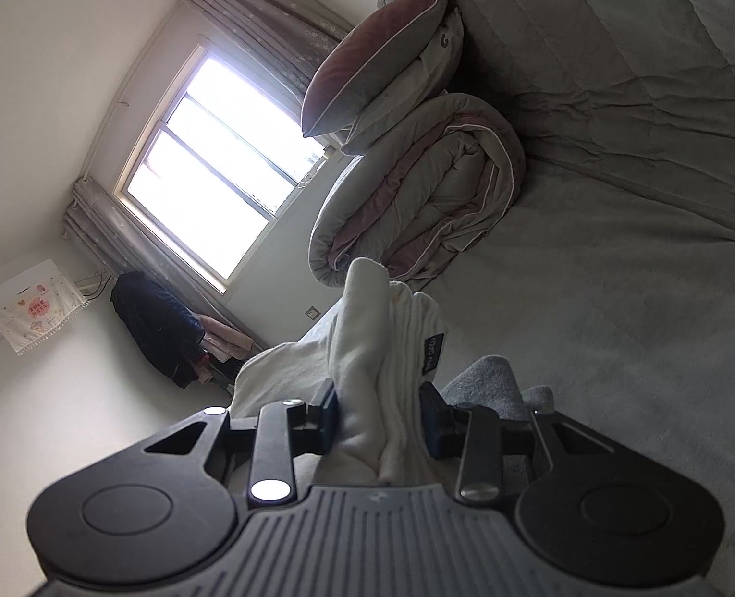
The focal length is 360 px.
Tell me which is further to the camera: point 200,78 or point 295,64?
point 200,78

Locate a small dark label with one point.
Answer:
(430, 356)

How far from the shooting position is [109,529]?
38mm

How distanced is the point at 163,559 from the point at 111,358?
2.823 metres

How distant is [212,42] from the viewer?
180.9 centimetres

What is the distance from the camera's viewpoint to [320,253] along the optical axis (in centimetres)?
74.4

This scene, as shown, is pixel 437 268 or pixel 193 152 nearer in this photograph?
pixel 437 268

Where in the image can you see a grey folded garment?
(493, 385)

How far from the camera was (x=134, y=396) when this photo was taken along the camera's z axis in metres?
2.088

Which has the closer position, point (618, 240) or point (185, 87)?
point (618, 240)

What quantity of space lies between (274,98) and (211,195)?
885mm

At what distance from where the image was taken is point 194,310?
2.531 meters

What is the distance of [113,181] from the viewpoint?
2.258 m

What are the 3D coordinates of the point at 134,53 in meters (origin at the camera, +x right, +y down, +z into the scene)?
(-1.684, -1.755, 1.684)

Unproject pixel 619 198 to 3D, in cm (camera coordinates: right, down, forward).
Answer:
(23.2, -9.3, 26.0)

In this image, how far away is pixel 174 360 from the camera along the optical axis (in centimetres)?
230.6

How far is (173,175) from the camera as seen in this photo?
2.364 metres

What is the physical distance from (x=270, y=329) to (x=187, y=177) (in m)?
1.343

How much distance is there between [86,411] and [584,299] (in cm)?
258.7
